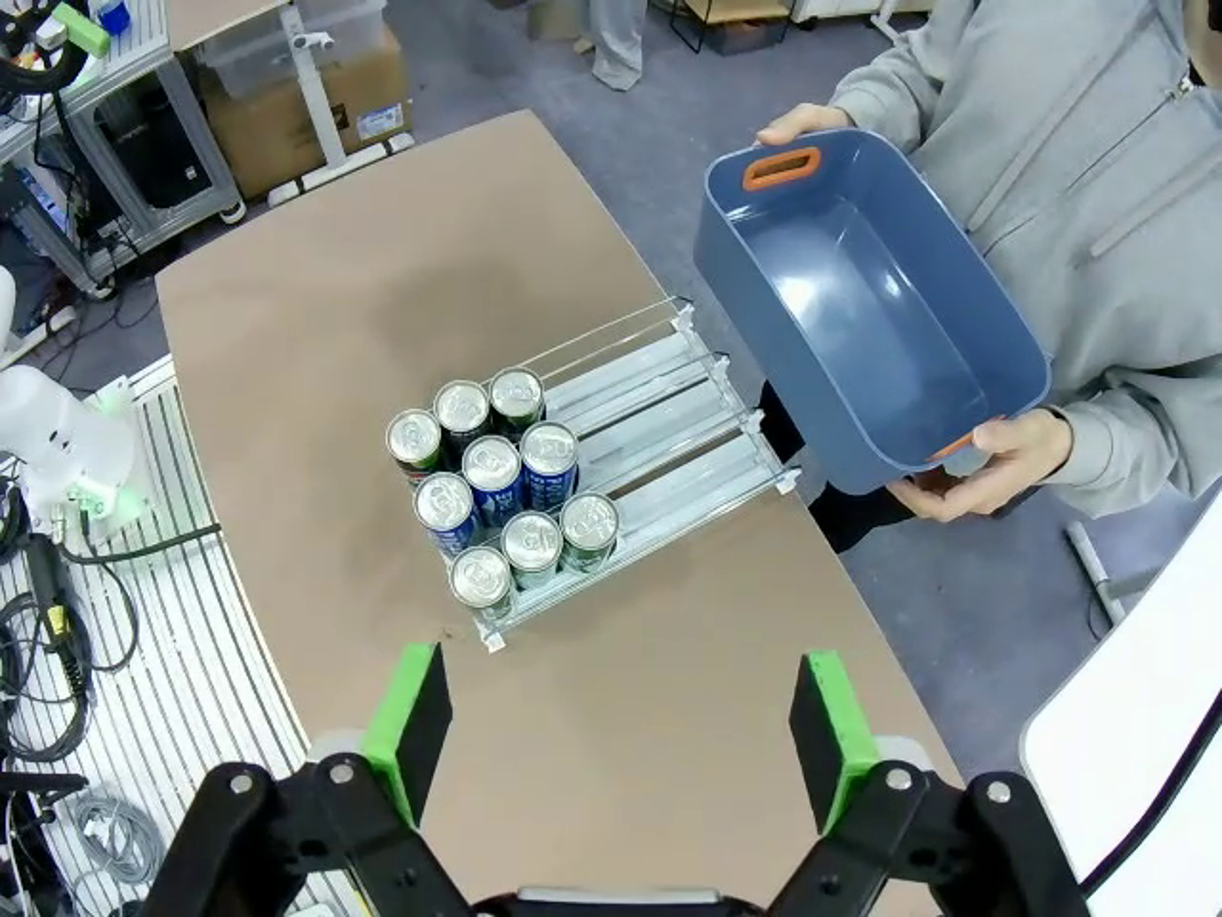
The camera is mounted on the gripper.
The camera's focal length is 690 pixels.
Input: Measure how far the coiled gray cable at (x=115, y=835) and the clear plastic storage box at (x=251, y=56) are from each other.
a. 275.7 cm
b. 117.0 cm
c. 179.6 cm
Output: c
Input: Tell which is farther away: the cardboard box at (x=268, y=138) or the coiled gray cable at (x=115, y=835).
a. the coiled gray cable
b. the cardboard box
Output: b
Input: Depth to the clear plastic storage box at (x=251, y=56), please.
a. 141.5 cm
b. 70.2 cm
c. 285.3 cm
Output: a
